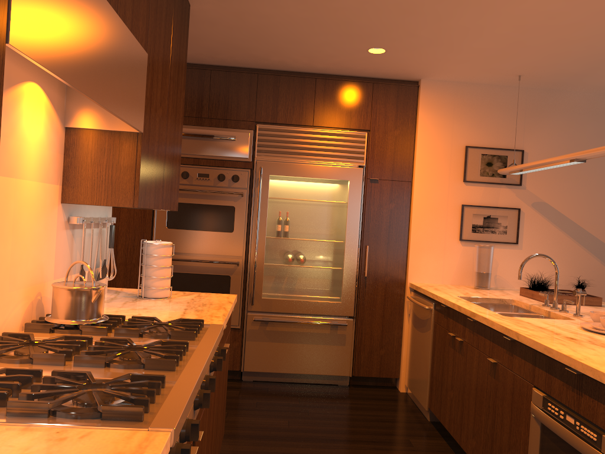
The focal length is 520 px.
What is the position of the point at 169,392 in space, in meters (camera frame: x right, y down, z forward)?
(-0.33, 0.41, 1.29)

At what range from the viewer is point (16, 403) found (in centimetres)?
110

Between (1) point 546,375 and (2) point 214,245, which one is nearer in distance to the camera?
(1) point 546,375

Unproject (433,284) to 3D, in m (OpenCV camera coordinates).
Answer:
(1.08, 0.47, 4.32)

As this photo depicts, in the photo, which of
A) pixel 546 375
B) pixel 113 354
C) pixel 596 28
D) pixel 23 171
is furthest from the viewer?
pixel 596 28

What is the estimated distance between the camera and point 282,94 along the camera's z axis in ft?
14.1

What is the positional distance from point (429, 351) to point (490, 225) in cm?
127

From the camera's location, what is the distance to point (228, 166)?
4.27m

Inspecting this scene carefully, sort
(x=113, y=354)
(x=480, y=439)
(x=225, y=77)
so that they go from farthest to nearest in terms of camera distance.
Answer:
(x=225, y=77) > (x=480, y=439) > (x=113, y=354)

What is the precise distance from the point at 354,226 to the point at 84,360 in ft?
10.0

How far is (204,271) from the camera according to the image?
14.0 feet

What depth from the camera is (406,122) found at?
435cm

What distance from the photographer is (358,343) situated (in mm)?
4357

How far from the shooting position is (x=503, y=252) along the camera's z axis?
4374 millimetres

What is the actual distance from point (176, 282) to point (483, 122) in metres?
2.85

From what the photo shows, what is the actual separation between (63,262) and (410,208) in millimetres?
2929

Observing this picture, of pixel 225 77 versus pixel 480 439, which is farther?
pixel 225 77

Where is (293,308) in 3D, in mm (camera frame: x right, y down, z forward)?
(-75, 666, 4296)

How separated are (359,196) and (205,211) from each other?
49.7 inches

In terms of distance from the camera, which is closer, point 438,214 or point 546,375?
point 546,375

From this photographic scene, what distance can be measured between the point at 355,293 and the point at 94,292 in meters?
2.74

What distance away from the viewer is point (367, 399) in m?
4.11

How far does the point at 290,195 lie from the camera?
14.1 ft
